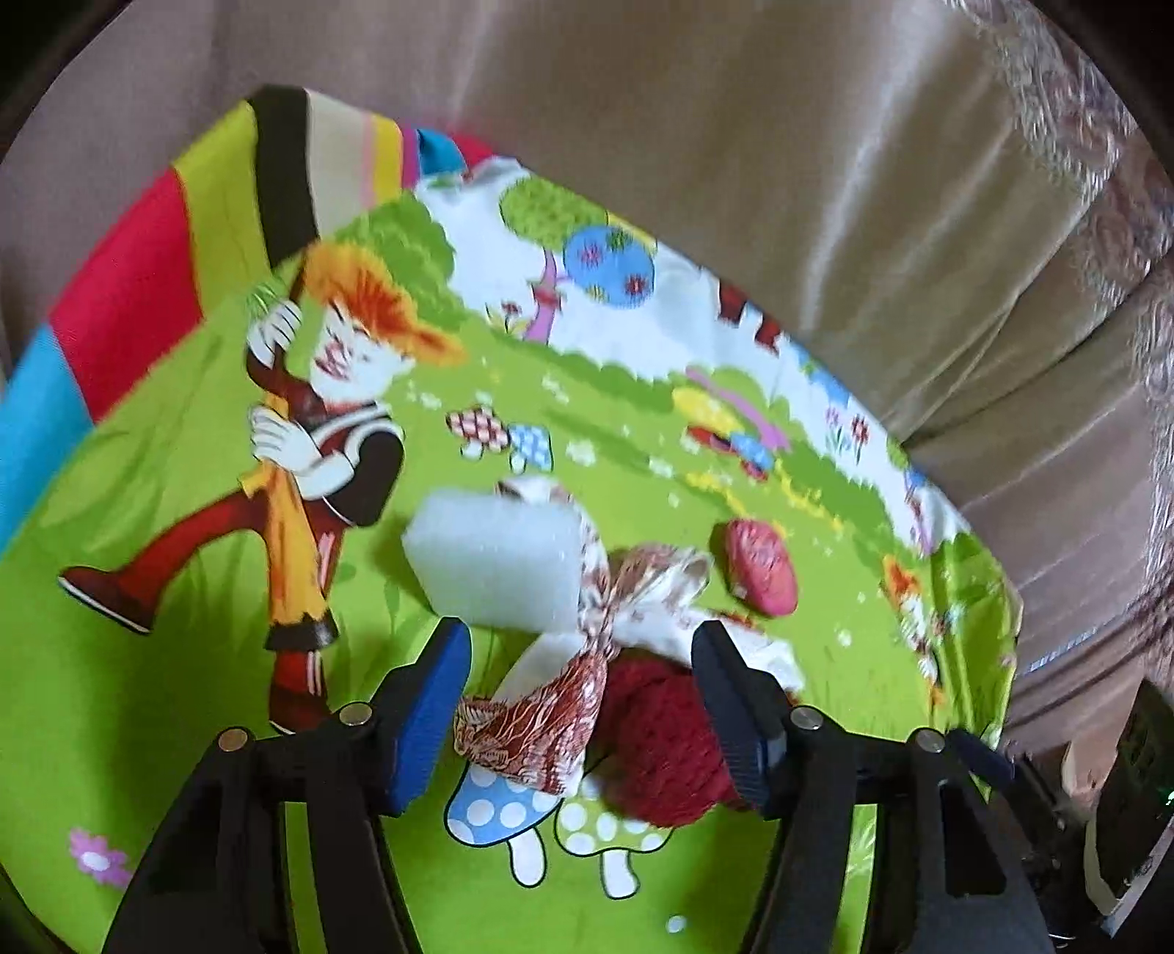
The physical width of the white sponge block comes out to 6 cm.
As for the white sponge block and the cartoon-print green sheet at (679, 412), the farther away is the cartoon-print green sheet.
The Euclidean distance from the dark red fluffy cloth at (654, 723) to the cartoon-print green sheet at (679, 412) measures 27 cm.
